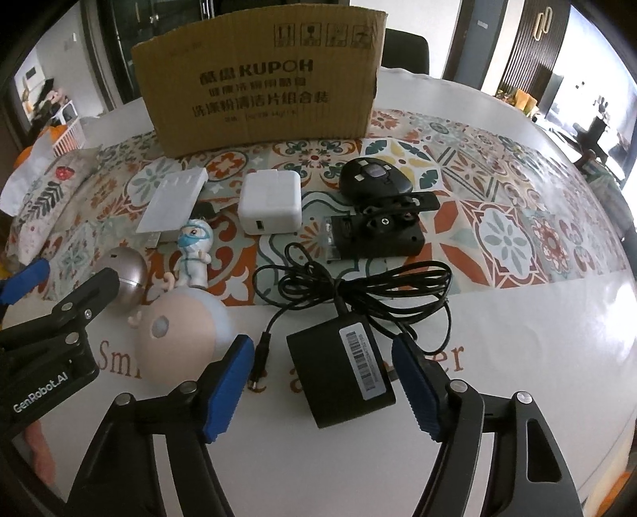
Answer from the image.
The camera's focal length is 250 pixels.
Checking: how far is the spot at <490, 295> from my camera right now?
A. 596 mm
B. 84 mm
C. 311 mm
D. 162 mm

D.

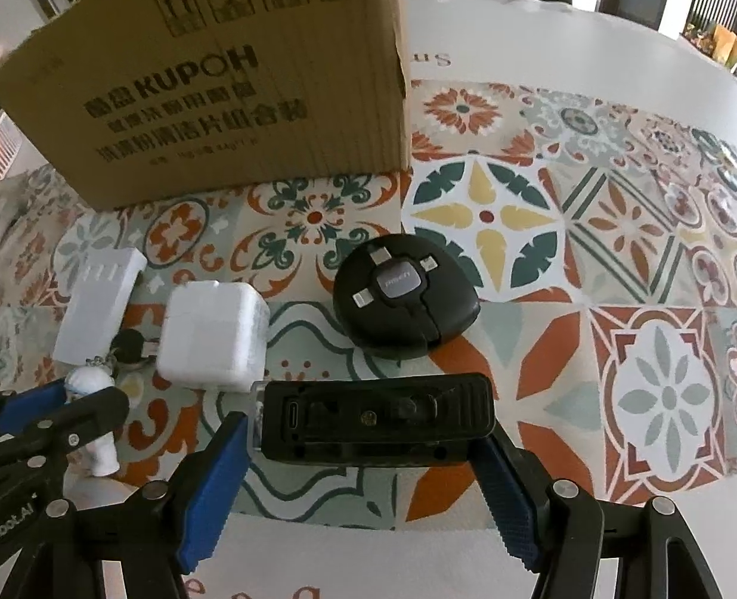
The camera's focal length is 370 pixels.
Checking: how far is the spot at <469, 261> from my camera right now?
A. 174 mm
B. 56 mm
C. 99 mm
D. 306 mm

A.

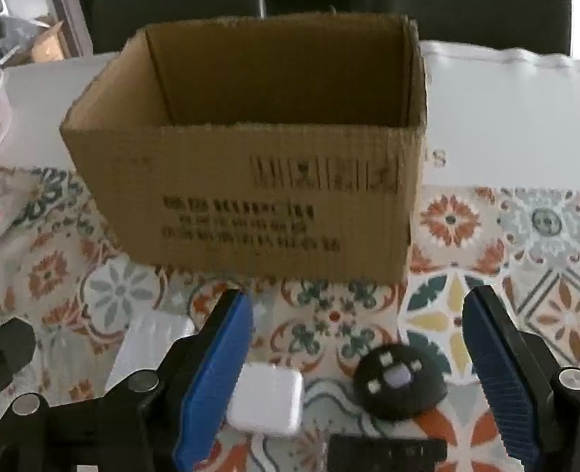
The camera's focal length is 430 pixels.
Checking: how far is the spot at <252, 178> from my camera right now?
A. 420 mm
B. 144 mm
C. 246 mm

C.

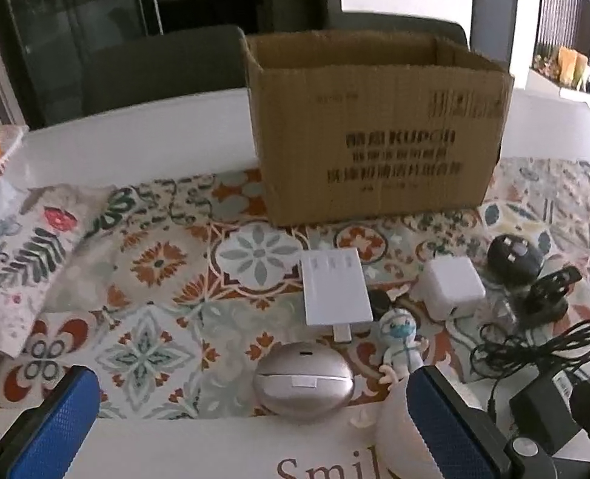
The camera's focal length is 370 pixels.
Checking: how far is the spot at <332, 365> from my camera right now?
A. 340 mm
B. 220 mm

B.

